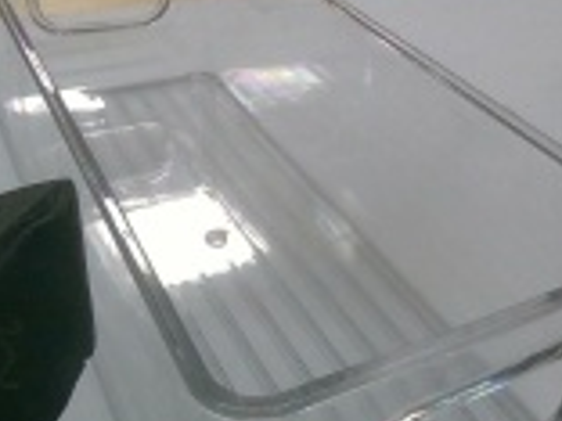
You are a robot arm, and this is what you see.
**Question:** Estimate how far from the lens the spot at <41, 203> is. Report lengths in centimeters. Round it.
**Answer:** 9

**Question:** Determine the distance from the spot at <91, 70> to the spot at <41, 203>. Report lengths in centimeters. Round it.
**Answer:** 27

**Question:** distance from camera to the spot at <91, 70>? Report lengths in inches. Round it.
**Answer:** 13

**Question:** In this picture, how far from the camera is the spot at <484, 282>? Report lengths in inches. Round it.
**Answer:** 8

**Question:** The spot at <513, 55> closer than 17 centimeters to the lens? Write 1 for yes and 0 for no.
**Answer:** 0

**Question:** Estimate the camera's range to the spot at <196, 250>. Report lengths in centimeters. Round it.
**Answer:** 26

